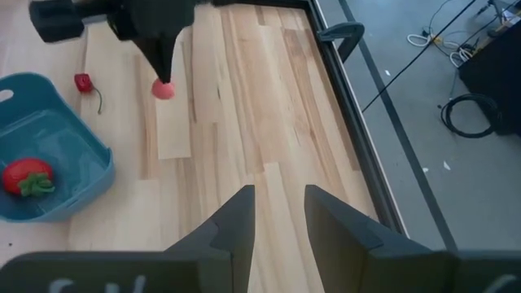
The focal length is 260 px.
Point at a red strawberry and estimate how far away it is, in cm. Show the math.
Location: (28, 179)
Edge pixels: (26, 158), (29, 194)
Span in the image = sqrt((29 - 26)^2 + (194 - 158)^2) = 36 px
Actual span ≈ 3.9 cm
Depth = focal length * actual span / span in the image = 260 * 3.9 / 36 = 28.2 cm
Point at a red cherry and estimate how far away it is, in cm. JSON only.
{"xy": [84, 81], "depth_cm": 34.5}
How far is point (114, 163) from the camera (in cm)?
32.4
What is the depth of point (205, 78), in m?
0.412
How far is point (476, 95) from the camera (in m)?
1.817
